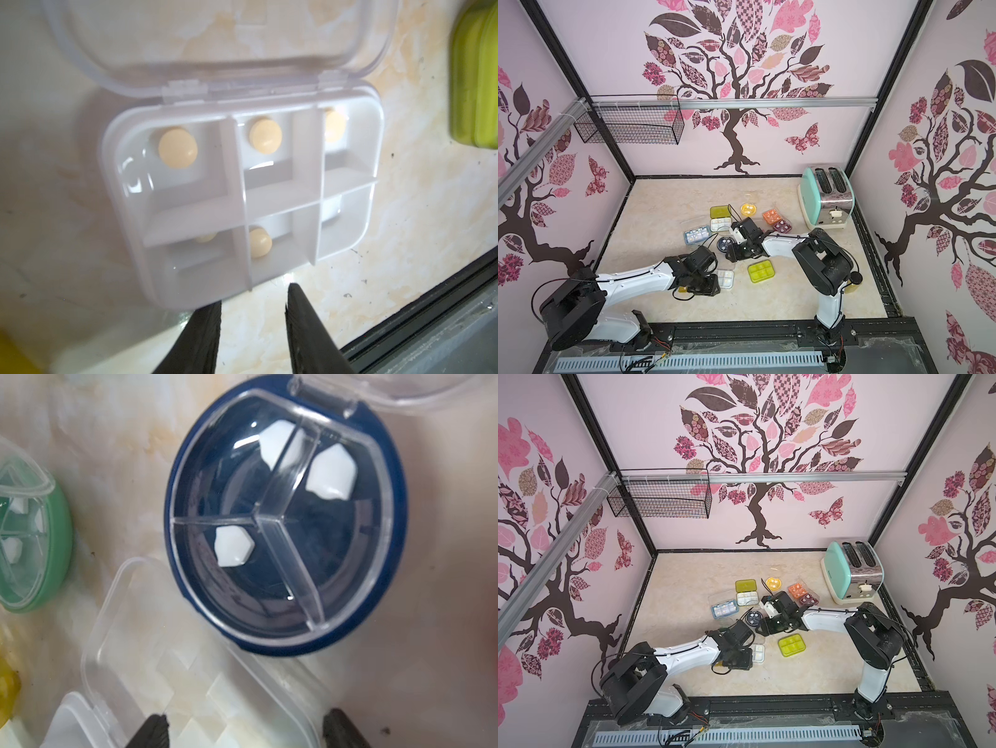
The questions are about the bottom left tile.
The hand-frame displacement from the fingertips to the navy round pillbox located at [287, 516] is 1.1 centimetres right, 5.5 centimetres up and 2.9 centimetres forward.
